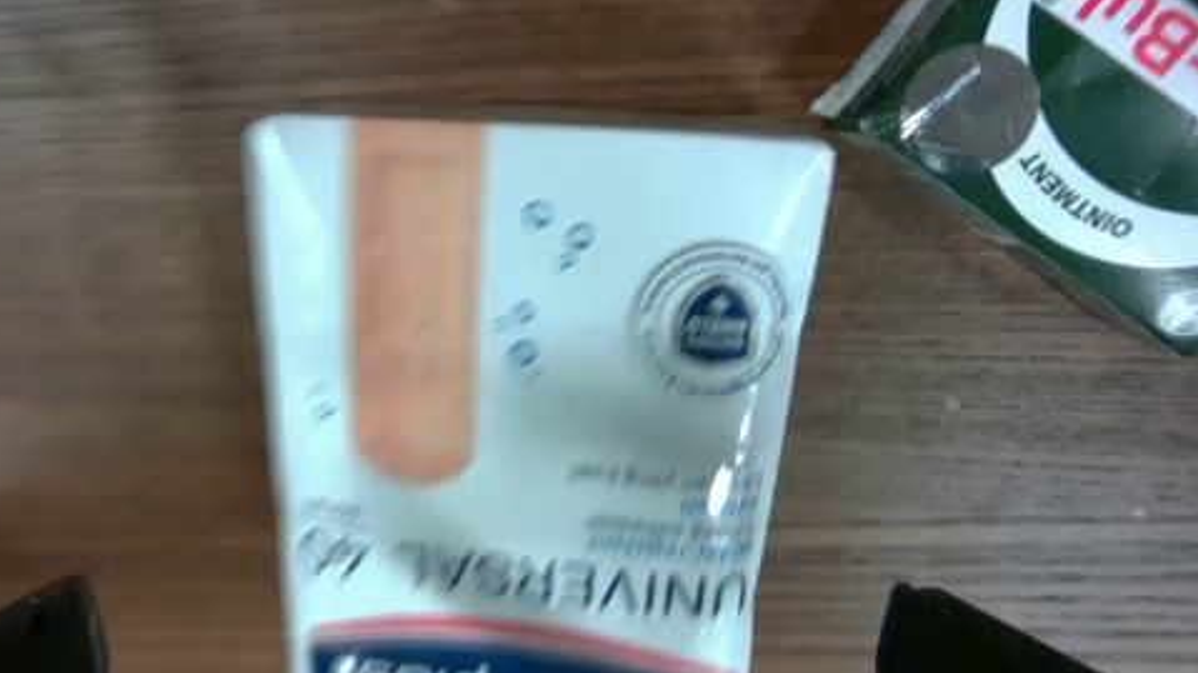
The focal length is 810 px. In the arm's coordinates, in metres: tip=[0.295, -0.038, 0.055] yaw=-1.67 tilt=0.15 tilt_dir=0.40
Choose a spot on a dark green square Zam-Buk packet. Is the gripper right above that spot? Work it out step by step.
Dark green square Zam-Buk packet: at (1084, 78)
Where the gripper would land: (526, 501)
Error right in the image ≈ 0.076 m
Error up in the image ≈ 0.062 m
Image right, in the arm's axes = (cos(yaw), sin(yaw)) = (cos(-1.67), sin(-1.67)) = (-0.099, -0.995)
Image up, in the arm's axes = (-sin(yaw), cos(yaw)) = (0.995, -0.099)
Move = error right × image right + error up × image up = 0.076 × (-0.099, -0.995) + 0.062 × (0.995, -0.099) = (0.054, -0.082) m
Goal = tip + move = (0.295, -0.038) + (0.054, -0.082) = (0.349, -0.120) m
Length of the move = √(0.054² + (-0.082)²) = 0.098 m
Lined up (within 0.02 m)? 0.098 ≥ 0.02, so no
